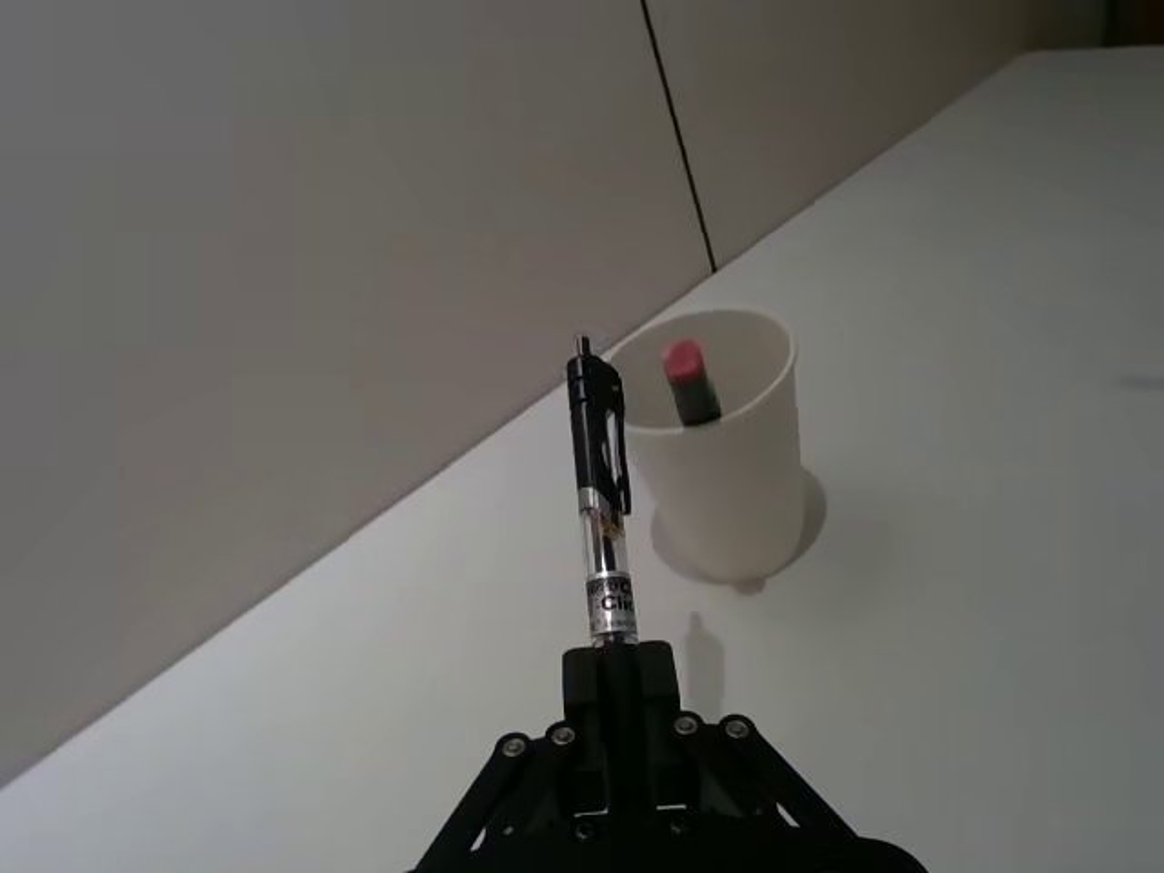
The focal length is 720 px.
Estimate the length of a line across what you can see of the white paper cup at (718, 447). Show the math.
Real span ~ 12.2 cm
Edge pixels: (696, 313), (741, 580)
Span in pixels = sqrt((741 - 696)**2 + (580 - 313)**2) = 271 px
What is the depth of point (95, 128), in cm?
33.1
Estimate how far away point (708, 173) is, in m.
0.539
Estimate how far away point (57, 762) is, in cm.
34.6
